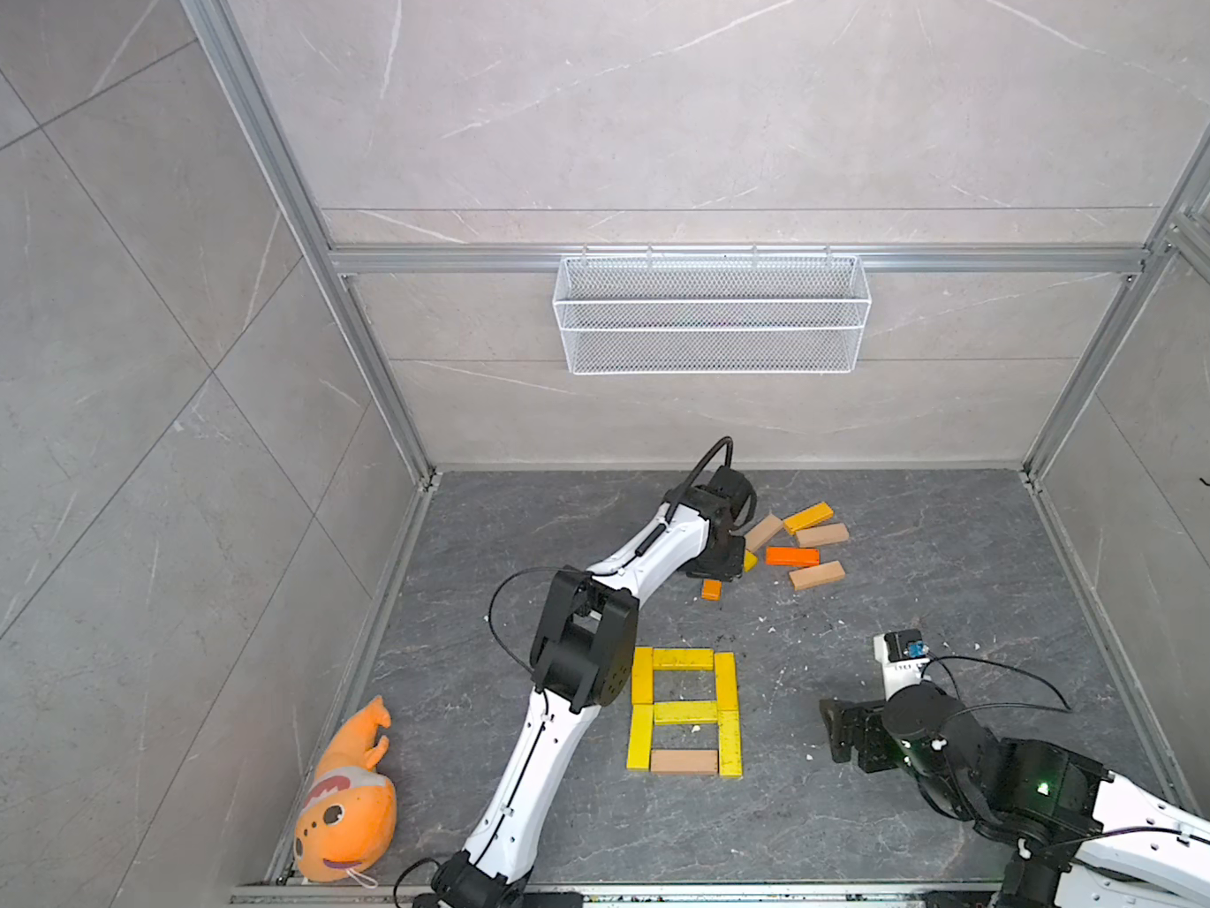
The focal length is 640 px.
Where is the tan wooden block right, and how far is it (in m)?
(662, 761), 0.869 m
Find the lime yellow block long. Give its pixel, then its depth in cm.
(691, 712), 91.2 cm
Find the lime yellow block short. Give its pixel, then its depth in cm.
(725, 663), 96.0 cm
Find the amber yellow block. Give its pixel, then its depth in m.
(816, 513), 1.154 m
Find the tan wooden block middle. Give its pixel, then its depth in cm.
(825, 533), 112.2 cm
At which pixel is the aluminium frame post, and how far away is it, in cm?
(261, 110), 77.9 cm
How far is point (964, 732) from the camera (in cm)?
54.4
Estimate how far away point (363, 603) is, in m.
1.082
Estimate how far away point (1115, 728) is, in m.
0.913
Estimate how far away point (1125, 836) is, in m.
0.488
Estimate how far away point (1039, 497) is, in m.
1.253
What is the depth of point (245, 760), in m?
0.799
